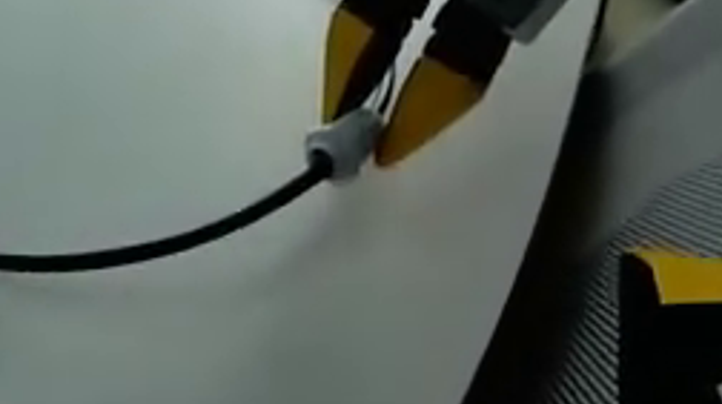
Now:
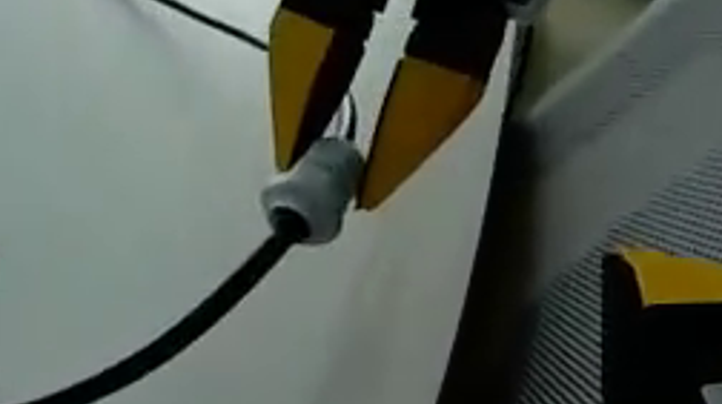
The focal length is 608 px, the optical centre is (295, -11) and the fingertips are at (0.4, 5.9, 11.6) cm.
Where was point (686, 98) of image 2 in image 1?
out of view
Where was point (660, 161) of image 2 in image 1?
out of view
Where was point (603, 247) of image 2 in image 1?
[670, 198]
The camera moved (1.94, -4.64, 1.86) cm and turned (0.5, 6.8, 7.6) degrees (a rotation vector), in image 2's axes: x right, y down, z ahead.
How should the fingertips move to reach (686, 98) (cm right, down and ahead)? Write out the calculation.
Match in image 1: out of view, so can't triangulate
Depth: about 26.0 cm
Right of the camera: about 19.9 cm
Down from the camera: about 5.6 cm
Offset = (right, down, depth) - fingertips = (19.9, 5.6, 26.0) - (0.4, 5.9, 11.6) = (19.5, -0.3, 14.4) cm
Would the fingertips close on that exact spot? no
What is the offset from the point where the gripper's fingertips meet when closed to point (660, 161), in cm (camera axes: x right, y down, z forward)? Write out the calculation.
Match in image 1: out of view, so can't triangulate
Depth: about 25.3 cm
Right of the camera: about 18.0 cm
Down from the camera: about 8.5 cm
Offset = (right, down, depth) - fingertips = (18.0, 8.5, 25.3) - (0.4, 5.9, 11.6) = (17.6, 2.6, 13.7) cm
Would the fingertips close on that exact spot? no
